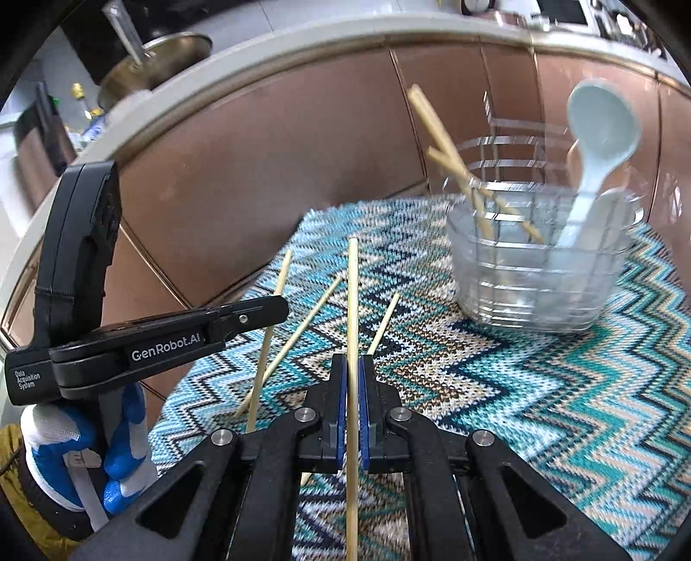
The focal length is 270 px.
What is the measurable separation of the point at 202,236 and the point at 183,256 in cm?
5.1

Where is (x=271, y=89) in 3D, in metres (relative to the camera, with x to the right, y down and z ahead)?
(-0.127, -0.321, 0.313)

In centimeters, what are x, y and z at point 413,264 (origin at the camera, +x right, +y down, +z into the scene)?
(6.7, -3.2, 28.6)

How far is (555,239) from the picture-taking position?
12.9 centimetres

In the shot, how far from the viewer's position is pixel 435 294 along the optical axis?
0.809 feet

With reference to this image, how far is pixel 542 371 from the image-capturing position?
15.8 centimetres

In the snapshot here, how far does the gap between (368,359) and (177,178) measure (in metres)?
0.409

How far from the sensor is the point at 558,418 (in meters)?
0.128

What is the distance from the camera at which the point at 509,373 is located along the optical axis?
0.168 m

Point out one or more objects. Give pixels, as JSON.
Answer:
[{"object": "frying pan", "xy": [156, 61]}, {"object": "pale blue spoon", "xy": [600, 125]}, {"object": "clear holder", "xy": [540, 268]}]

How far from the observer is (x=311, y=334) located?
265mm

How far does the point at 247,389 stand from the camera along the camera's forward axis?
9.46 inches

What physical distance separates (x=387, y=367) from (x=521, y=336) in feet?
0.377

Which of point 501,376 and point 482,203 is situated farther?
point 501,376

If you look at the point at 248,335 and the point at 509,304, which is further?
the point at 248,335

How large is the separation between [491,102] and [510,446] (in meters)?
0.737

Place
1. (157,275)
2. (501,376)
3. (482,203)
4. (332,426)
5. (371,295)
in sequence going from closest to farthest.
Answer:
(332,426) → (482,203) → (501,376) → (371,295) → (157,275)

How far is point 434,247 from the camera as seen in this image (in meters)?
0.295
